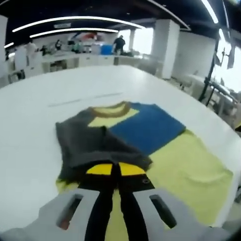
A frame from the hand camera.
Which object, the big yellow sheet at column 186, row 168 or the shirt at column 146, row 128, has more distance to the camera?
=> the shirt
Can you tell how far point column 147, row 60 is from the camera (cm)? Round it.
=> 239 cm
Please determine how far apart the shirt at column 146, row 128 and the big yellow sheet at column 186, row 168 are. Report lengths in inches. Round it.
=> 6 in
